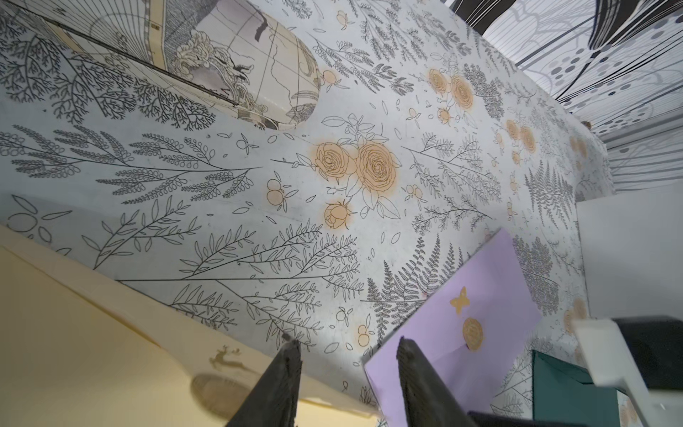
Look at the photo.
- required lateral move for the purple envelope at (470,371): right
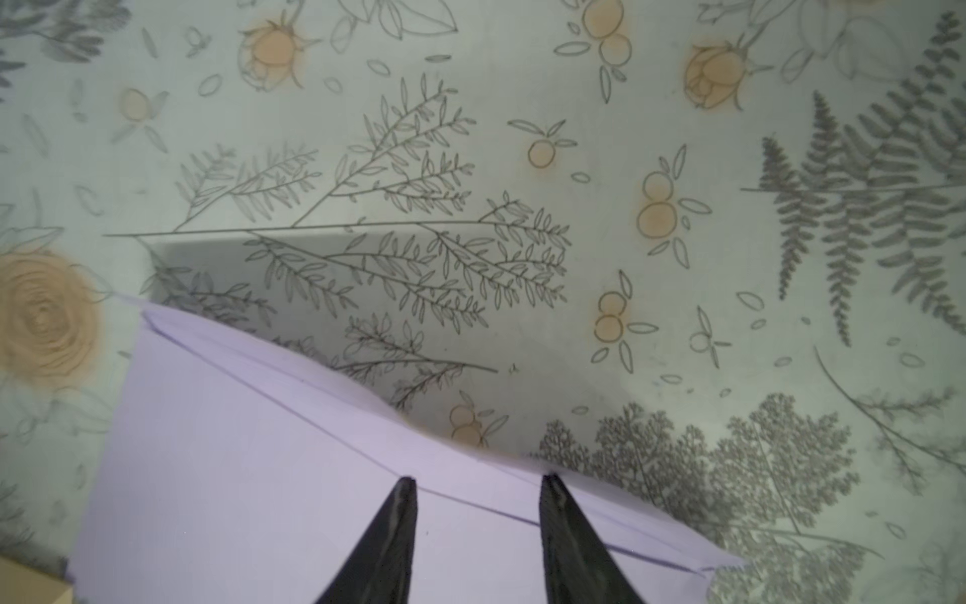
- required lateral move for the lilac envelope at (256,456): left
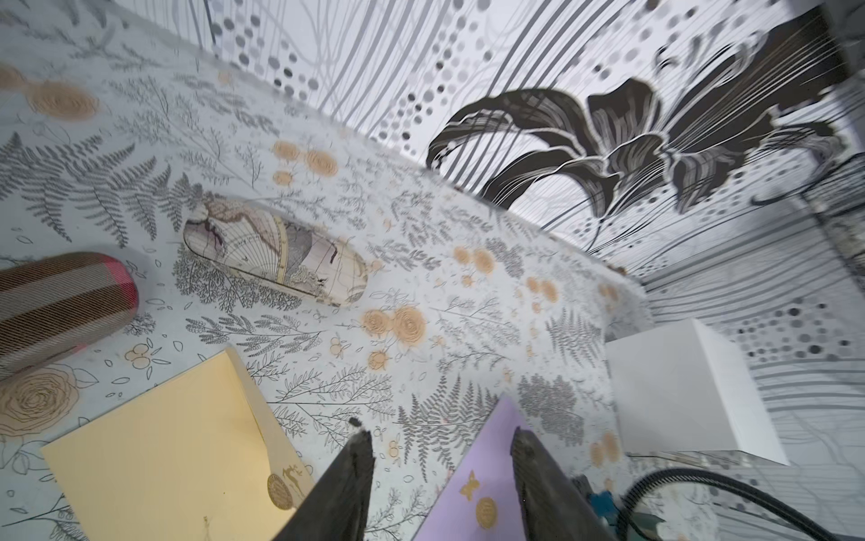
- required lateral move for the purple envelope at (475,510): right
